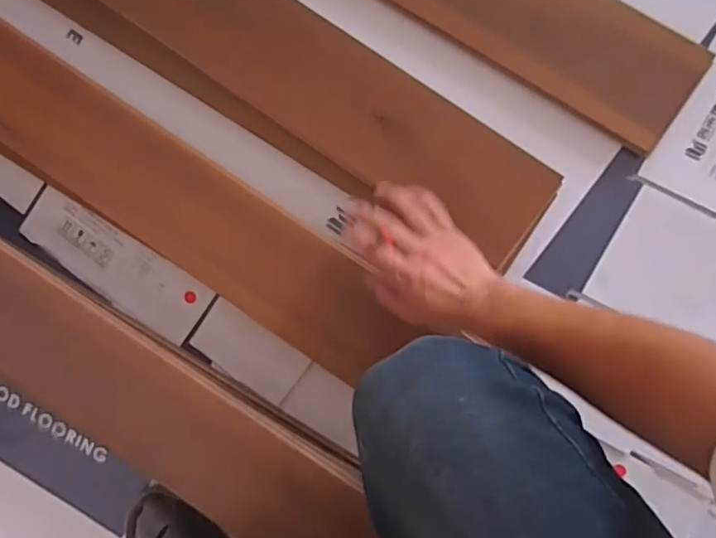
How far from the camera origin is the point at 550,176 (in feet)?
2.07

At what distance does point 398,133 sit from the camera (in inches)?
24.89

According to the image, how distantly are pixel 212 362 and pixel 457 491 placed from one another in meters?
0.41

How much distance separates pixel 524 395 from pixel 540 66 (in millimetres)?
397

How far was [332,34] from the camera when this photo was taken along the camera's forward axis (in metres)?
0.62

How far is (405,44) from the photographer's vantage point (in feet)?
2.14

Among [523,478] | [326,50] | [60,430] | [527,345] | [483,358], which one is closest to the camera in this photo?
[523,478]

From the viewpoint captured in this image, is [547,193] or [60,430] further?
[60,430]

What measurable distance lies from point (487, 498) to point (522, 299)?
0.19m

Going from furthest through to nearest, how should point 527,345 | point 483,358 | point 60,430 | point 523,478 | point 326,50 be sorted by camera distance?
point 60,430, point 326,50, point 527,345, point 483,358, point 523,478

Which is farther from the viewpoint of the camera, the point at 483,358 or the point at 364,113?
the point at 364,113

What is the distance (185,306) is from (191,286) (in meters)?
0.03

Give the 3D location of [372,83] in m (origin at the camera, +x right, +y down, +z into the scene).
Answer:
(0.015, -0.208, 0.623)

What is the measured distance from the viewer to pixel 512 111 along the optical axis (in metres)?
0.66

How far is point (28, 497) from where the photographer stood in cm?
78.4

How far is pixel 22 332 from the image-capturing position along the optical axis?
24.42 inches

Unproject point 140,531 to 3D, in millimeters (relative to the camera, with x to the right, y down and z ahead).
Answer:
(-270, 319, 732)

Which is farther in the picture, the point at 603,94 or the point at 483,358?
the point at 603,94

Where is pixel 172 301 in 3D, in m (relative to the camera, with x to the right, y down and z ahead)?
(-0.234, 0.038, 0.718)

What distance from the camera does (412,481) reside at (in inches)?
16.05

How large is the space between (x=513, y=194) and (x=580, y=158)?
0.09 m

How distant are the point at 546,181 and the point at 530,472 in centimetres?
34.1

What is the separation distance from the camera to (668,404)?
436 mm
